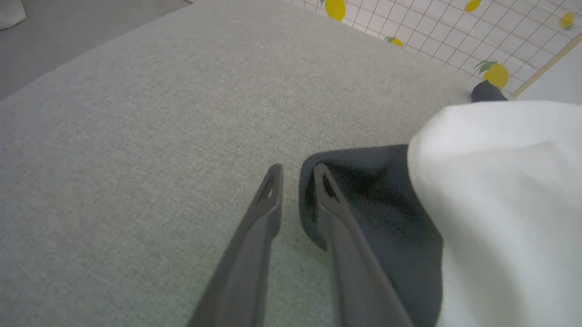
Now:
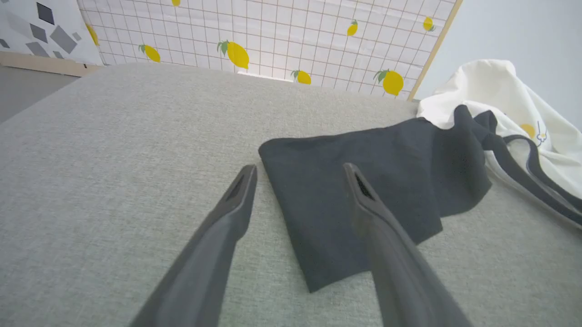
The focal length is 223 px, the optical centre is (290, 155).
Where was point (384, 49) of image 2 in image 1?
[501, 37]
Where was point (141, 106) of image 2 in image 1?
[268, 38]
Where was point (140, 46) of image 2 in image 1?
out of view
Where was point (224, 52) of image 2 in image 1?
[322, 1]
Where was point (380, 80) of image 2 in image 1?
[482, 71]
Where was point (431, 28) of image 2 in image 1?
[568, 26]
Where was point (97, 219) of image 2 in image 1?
[243, 126]
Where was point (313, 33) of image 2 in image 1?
[425, 0]
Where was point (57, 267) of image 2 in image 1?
[215, 153]
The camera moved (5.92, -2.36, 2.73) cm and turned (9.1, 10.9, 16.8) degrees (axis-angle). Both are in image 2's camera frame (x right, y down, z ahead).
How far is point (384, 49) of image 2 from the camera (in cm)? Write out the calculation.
Same point in image 1: (501, 37)
Lens distortion: too large to triangulate
Depth ~ 76.7 cm
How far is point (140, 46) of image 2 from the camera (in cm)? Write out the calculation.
Same point in image 1: out of view, so can't triangulate
Depth ~ 83.6 cm
